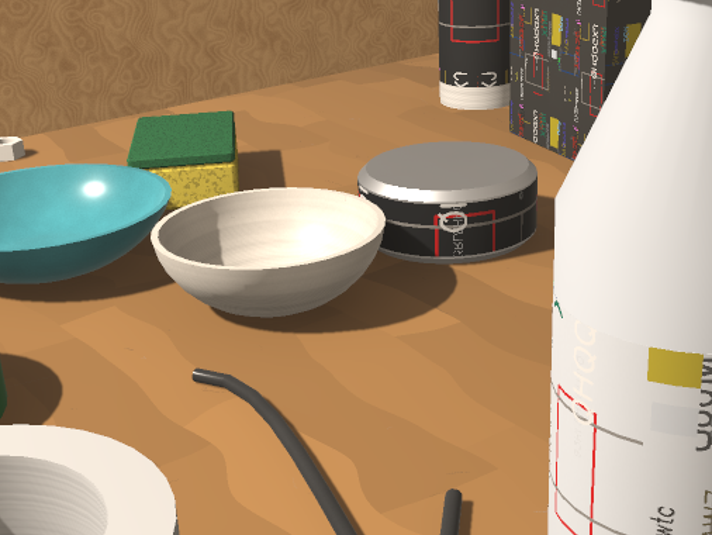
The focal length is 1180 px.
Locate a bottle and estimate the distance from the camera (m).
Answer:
(474, 9), 0.760 m

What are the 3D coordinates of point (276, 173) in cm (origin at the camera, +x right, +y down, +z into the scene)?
(-4.5, -5.3, 67.8)

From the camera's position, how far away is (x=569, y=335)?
22.8 cm

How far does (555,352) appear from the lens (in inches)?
9.37

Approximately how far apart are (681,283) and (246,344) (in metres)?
0.286

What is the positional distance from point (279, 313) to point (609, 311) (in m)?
0.277

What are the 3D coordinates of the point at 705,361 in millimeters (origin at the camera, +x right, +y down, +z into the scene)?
(62, 17, 209)

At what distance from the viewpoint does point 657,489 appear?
0.221 m

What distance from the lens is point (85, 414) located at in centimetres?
42.3

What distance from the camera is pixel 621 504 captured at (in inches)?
8.95

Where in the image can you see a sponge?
(189, 154)

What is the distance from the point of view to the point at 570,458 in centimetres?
23.7

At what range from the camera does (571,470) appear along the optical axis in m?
0.237

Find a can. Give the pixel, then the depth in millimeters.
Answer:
[452, 200], 524 millimeters

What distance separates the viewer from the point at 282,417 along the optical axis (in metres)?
0.405
